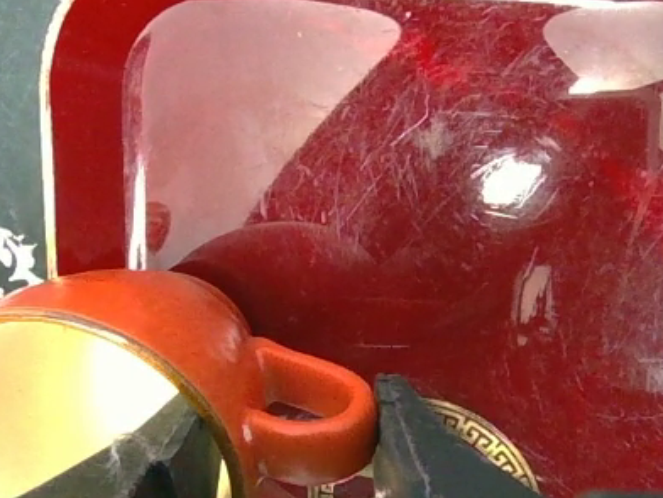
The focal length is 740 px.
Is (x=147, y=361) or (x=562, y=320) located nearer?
(x=147, y=361)

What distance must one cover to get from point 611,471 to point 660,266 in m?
0.045

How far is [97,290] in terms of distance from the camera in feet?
0.431

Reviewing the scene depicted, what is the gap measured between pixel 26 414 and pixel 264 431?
4.7 cm

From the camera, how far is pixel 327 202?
0.163 m

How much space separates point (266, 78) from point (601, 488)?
4.57 inches

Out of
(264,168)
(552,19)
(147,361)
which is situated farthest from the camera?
(264,168)

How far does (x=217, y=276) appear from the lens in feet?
0.571

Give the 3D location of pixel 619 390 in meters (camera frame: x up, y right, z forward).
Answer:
(-0.029, 0.060, 0.149)

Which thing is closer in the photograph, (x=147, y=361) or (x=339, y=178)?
(x=147, y=361)

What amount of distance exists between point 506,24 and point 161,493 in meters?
0.109

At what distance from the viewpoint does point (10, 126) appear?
189mm

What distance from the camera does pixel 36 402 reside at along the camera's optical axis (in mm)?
134

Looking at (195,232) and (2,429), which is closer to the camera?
(2,429)

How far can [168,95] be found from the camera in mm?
171

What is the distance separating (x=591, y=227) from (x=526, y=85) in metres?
0.031

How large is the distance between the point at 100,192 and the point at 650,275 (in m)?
0.122

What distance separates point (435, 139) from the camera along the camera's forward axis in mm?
154

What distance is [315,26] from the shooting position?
158 millimetres

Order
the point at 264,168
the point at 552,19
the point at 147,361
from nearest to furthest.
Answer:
the point at 147,361, the point at 552,19, the point at 264,168

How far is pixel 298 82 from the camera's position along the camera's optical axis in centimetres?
16.1

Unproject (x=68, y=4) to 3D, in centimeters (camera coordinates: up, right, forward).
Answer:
(5.0, -5.4, 15.4)

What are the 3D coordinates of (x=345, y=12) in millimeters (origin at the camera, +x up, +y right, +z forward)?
(49, 3, 156)
